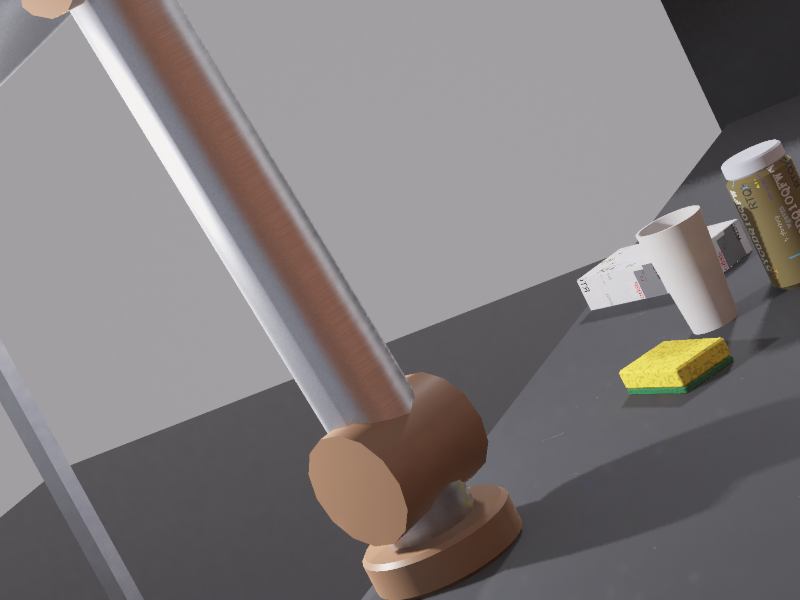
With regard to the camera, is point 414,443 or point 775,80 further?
point 775,80

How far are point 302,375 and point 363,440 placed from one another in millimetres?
76

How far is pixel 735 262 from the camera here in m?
2.014

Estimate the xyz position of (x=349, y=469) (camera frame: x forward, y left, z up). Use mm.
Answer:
(1481, 40, -133)

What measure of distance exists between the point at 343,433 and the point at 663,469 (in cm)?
25.7

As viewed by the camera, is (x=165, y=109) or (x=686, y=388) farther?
(x=686, y=388)

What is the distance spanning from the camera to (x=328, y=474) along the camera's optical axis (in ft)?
4.922

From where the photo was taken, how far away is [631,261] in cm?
207.6

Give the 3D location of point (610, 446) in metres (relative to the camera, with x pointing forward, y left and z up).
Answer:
(1.623, -0.181, -0.126)

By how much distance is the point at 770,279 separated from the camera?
6.002 ft

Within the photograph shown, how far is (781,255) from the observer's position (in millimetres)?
1798

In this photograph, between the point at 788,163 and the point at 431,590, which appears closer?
the point at 431,590

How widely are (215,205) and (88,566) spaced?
15.808 ft

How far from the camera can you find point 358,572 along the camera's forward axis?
184.50 inches

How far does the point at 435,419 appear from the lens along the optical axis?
4.906 ft

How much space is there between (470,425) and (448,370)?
15.697 ft

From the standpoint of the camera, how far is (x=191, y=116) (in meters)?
1.457
